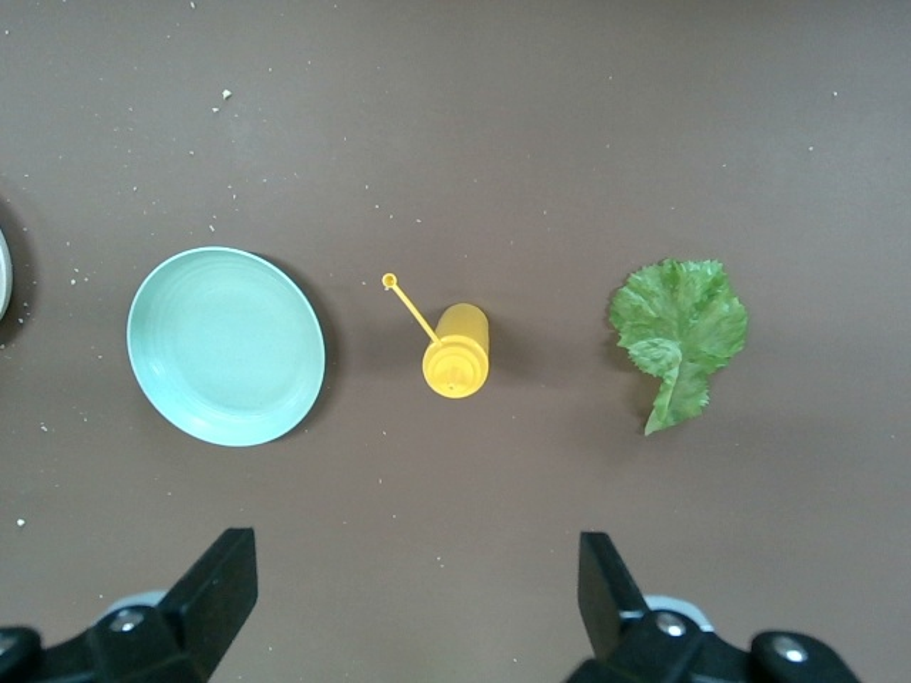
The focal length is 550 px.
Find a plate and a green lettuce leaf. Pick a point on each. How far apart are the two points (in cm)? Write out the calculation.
Plate: at (225, 347), depth ~ 55.0 cm
Green lettuce leaf: at (678, 316), depth ~ 50.6 cm
Gap across the image ~ 43.7 cm
Depth gap = 55.0 - 50.6 = 4.4 cm
Distance = sqrt(gap across the image**2 + depth gap**2) = sqrt(43.7**2 + 4.4**2) = 43.9 cm
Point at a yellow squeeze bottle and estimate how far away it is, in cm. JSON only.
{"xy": [457, 366], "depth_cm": 38.7}
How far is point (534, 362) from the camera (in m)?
0.54
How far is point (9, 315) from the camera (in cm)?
56.6
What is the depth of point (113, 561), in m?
0.63
